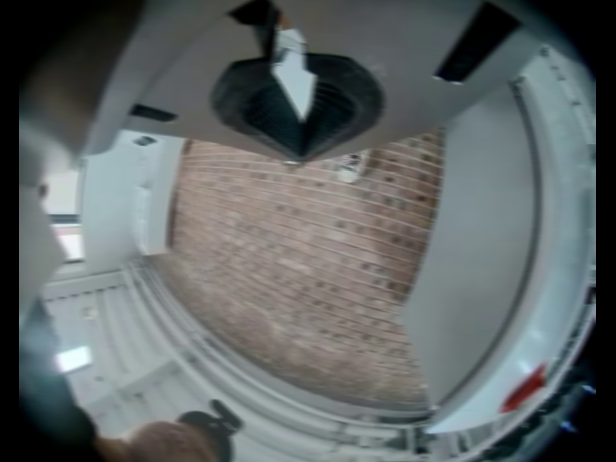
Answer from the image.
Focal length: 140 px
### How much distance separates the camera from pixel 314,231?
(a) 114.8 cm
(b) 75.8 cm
(b)

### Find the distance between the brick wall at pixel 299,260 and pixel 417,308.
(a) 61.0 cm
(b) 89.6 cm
(a)

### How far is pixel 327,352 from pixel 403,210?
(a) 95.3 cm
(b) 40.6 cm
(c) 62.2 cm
(a)

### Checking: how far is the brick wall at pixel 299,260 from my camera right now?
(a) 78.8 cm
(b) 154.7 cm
(a)

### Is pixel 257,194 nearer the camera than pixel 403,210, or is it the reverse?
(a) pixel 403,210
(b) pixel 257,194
(a)

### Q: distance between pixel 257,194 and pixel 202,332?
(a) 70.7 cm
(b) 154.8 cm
(b)

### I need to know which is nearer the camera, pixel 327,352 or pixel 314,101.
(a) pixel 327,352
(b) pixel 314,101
(b)

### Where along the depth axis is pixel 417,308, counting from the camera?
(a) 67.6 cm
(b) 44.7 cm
(b)

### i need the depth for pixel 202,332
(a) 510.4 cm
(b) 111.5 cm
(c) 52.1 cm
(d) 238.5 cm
(b)

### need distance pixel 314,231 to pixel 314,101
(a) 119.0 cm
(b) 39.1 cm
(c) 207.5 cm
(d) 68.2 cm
(d)

